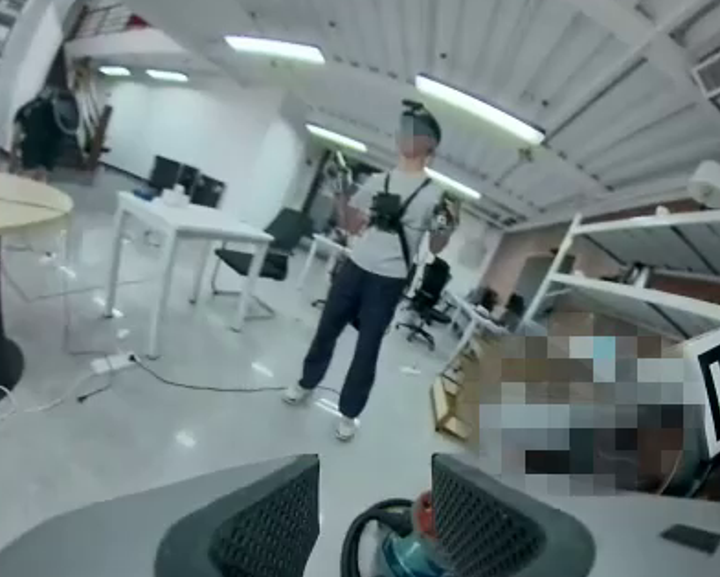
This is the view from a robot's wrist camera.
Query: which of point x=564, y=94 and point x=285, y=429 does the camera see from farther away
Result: point x=564, y=94
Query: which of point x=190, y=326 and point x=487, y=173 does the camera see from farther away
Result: point x=487, y=173
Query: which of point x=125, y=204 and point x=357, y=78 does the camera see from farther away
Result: point x=357, y=78
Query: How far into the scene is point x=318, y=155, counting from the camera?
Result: about 19.9 ft
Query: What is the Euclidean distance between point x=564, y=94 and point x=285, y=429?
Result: about 10.0 ft
